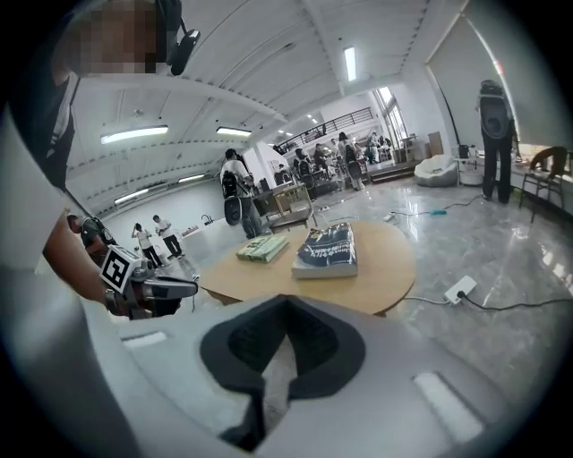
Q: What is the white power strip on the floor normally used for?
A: Plugging in electrical devices
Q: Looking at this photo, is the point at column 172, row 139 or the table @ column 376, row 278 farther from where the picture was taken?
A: Checking the point at column 172, row 139 against the table @ column 376, row 278, the farther from the camera turns out to be the point at column 172, row 139.
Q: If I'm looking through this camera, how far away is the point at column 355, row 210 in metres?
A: The point at column 355, row 210 is at a depth of 2.01 meters.
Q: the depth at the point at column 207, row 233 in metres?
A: The point at column 207, row 233 sits 2.72 meters from the camera.
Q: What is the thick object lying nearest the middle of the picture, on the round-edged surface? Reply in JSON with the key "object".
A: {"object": "book"}
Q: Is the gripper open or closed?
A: Partly open
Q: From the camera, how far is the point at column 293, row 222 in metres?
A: The camera is separated from the point at column 293, row 222 by 1.17 meters.
